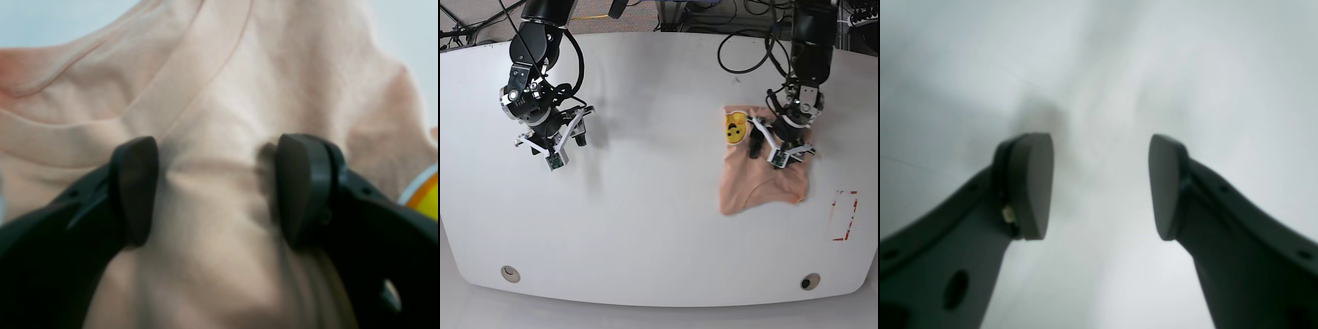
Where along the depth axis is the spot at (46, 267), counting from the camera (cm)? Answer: 6.2 centimeters
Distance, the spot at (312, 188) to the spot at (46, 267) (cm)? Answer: 7.3 centimeters
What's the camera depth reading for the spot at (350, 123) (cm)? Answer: 10.6 centimeters
